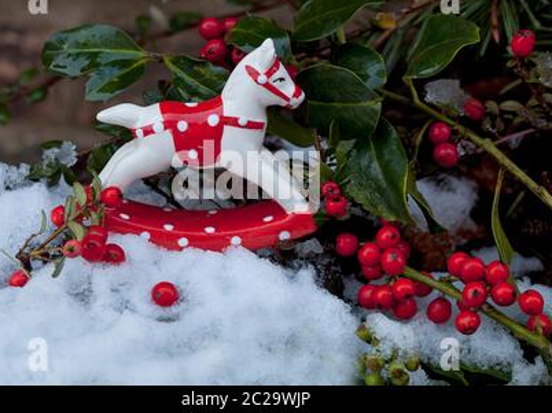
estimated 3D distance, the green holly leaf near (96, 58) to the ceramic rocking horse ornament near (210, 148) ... 2.6 inches.
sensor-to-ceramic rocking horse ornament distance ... 18.1 inches.
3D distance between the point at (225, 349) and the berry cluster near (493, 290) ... 3.6 inches.
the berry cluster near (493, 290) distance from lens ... 17.4 inches.
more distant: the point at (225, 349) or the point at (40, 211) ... The point at (40, 211).
